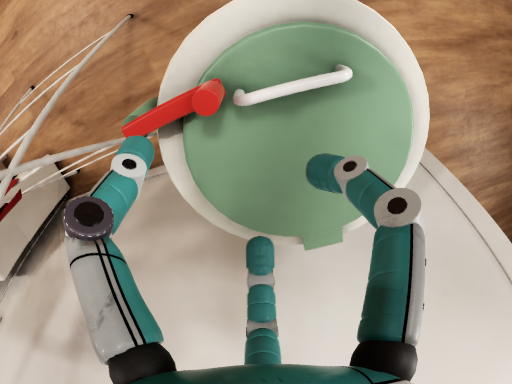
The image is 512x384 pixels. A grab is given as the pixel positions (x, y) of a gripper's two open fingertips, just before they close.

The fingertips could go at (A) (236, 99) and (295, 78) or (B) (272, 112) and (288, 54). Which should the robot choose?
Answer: B

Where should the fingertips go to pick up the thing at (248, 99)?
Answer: [[286, 65], [294, 97]]

